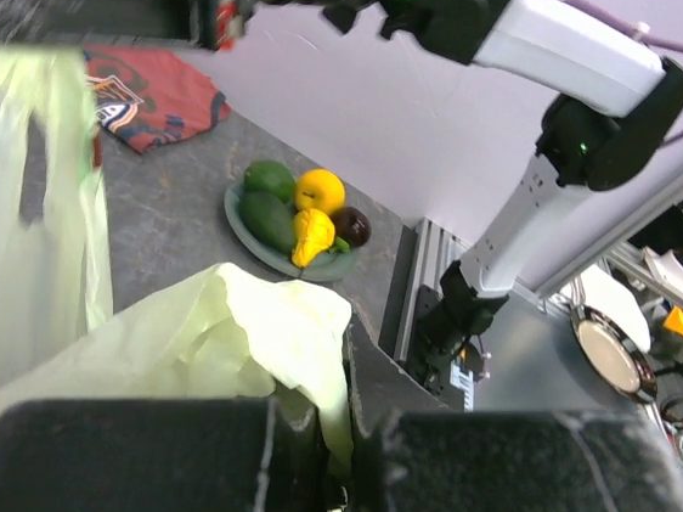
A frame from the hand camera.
**What's the z-distance of point (479,147) from the camera, in centimetres? No need to be exact.**
85

**Looking from the camera, how much further away is point (645,247) than point (594,472), in centimetres? No need to be exact.**
142

**Which is closer: point (233,107), point (664,26)?**
point (664,26)

**Tell me the distance between the camera and point (535,389). (in centimetres) No need to be exact.**
79

**Camera-to-point (520,128) range, in centimetres? No need to be exact.**
81

